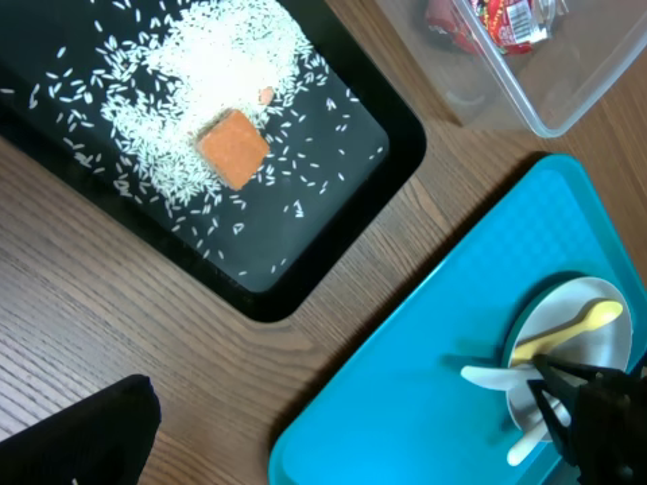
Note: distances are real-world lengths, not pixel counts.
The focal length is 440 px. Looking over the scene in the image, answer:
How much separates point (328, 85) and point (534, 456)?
1.505 feet

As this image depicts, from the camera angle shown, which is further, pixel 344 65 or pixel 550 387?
pixel 550 387

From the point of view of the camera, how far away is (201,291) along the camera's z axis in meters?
0.328

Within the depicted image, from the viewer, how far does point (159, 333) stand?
0.324 m

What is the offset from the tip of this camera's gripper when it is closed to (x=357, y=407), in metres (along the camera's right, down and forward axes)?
(0.023, 0.113, 0.292)

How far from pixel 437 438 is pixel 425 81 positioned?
33.7 cm

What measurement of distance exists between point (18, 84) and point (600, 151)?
494 mm

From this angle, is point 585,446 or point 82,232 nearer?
point 585,446

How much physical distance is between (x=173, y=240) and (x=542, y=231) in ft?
1.114

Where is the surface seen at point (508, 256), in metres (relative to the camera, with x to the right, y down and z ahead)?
(0.181, 0.014, 0.412)

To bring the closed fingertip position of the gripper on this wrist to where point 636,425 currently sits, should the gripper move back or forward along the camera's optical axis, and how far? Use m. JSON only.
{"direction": "back", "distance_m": 0.025}

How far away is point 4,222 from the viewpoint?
0.928 feet

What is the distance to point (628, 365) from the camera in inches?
19.27

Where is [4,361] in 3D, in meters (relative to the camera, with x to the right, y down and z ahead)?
(-0.201, 0.076, 0.297)

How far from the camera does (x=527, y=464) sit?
477 millimetres

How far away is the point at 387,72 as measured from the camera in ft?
1.120

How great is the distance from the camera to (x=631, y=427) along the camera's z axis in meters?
0.070

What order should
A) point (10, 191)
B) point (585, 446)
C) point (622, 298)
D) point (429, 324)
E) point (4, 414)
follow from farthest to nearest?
point (622, 298)
point (429, 324)
point (4, 414)
point (10, 191)
point (585, 446)

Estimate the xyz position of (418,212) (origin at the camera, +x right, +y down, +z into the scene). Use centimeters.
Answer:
(8.3, -2.6, 37.4)

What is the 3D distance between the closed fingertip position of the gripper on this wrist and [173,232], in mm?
247

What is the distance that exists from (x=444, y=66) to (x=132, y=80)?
22.1 cm

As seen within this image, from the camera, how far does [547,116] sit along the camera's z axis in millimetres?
294

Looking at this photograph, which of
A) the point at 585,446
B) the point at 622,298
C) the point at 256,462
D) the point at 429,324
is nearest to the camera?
the point at 585,446

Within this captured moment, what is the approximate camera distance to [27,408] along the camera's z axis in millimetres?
306

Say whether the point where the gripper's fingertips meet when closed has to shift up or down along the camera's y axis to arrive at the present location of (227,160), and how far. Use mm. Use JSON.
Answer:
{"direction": "up", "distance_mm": 87}

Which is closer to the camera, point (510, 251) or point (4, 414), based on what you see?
point (4, 414)

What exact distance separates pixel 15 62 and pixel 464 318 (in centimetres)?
38.4
